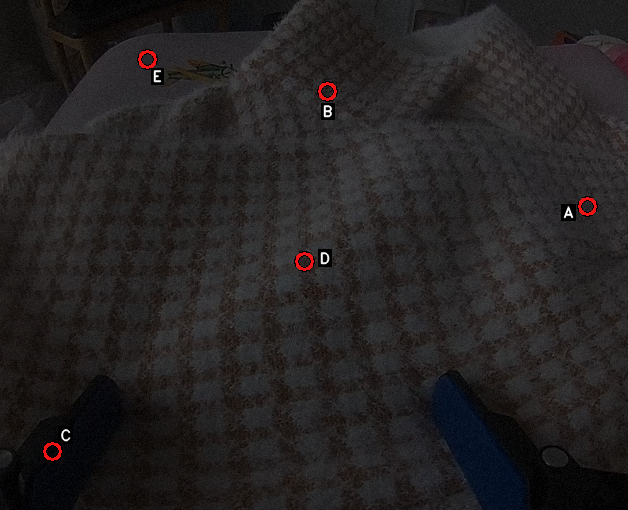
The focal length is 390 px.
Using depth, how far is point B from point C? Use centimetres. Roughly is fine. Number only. 20
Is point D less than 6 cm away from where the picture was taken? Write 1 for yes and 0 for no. 0
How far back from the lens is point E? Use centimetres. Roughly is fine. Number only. 27
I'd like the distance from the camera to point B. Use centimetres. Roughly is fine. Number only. 20
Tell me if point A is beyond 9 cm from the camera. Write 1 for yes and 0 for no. 1
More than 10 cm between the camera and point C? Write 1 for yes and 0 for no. 0
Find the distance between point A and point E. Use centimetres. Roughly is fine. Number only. 32
